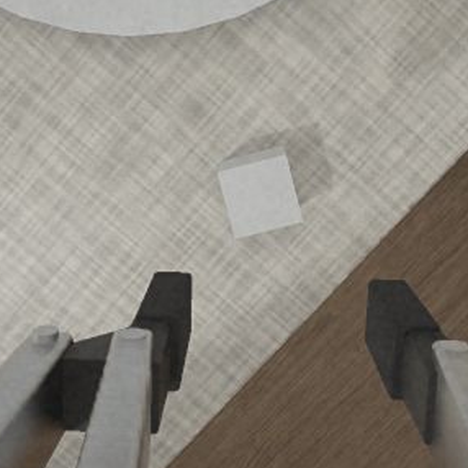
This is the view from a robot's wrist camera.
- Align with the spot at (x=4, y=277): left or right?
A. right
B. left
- B
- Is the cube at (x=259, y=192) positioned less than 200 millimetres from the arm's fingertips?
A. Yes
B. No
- A
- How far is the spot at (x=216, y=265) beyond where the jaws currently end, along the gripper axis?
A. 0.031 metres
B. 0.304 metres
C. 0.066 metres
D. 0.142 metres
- D
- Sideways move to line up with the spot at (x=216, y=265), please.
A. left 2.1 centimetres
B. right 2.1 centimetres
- A
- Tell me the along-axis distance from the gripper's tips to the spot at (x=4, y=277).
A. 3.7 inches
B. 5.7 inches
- B
